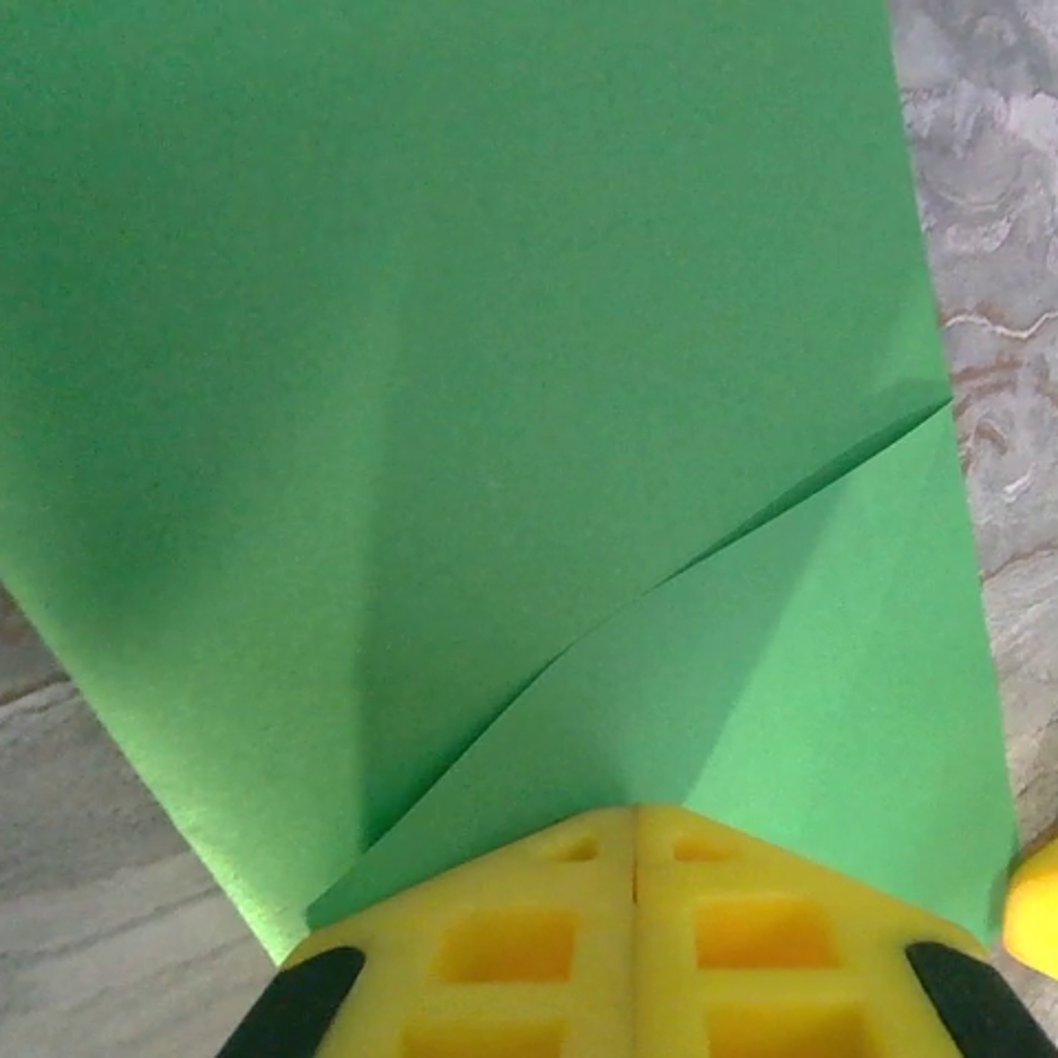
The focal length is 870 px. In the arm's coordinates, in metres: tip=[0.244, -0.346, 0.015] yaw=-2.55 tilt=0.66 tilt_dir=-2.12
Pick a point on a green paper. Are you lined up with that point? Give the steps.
Green paper: at (351, 342)
Going straight down, the gripper lands at: (624, 853)
Error right in the picture ~ -0.026 m
Error up in the picture ~ 0.054 m
Picture right, in the arm's axes = (cos(yaw), sin(yaw)) = (cos(-2.55), sin(-2.55)) = (-0.830, -0.558)
Picture up, in the arm's axes = (-sin(yaw), cos(yaw)) = (0.558, -0.830)
Move = error right * picture right + error up * picture up = -0.026 * (-0.830, -0.558) + 0.054 * (0.558, -0.830) = (0.052, -0.030) m
Target = tip + move = (0.244, -0.346) + (0.052, -0.030) = (0.296, -0.376) m
Length of the move = sqrt(0.052**2 + (-0.030)**2) = 0.060 m
Lined up (within 0.02 m)? 0.060 >= 0.02, so no
